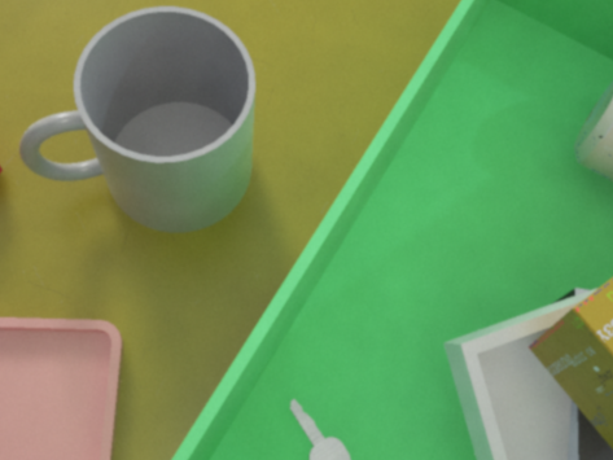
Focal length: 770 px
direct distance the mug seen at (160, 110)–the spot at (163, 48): 2.4 inches
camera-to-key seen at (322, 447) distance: 16.3 inches
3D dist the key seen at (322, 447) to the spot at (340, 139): 7.4 inches
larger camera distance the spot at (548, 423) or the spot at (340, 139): the spot at (340, 139)
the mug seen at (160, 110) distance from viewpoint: 18.8 inches
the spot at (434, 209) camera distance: 18.5 inches
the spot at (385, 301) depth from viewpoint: 17.7 inches
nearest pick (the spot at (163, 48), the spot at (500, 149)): the spot at (163, 48)
